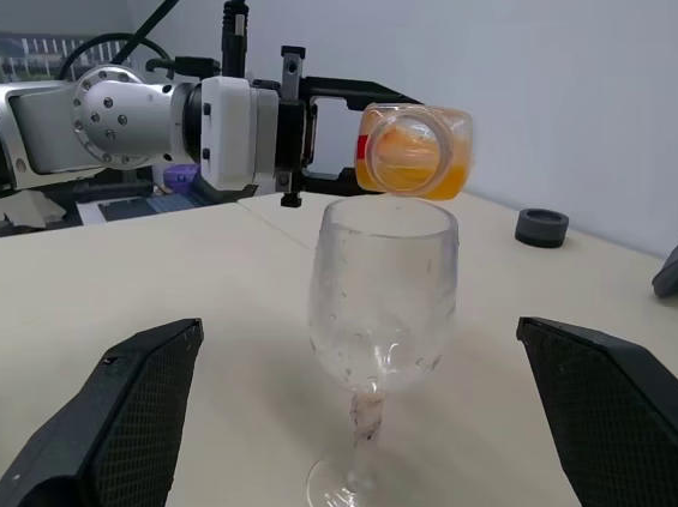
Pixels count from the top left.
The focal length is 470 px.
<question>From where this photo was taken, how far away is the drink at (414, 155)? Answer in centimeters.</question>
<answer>Approximately 21.9 centimeters.</answer>
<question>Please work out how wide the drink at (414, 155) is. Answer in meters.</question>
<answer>Probably around 0.056 meters.</answer>
